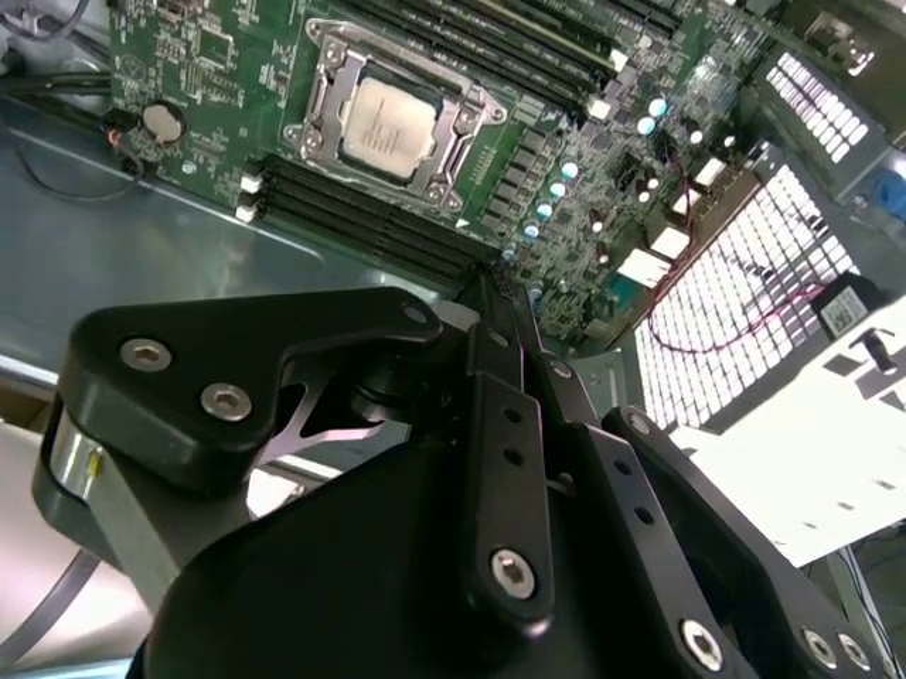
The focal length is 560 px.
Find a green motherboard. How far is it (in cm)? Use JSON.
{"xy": [467, 128], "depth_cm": 28.3}
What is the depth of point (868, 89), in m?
0.178
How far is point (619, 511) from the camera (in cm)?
8.3
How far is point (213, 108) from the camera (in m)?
0.296
